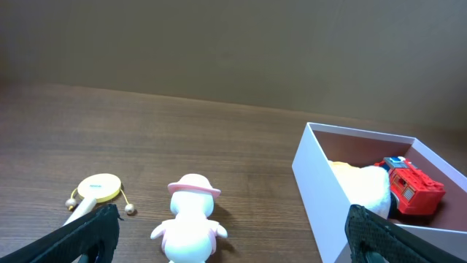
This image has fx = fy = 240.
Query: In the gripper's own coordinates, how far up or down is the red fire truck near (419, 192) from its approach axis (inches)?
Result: down 5.3 inches
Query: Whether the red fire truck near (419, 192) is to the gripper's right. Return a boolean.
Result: true
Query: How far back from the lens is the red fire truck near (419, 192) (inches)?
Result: ~12.1 inches
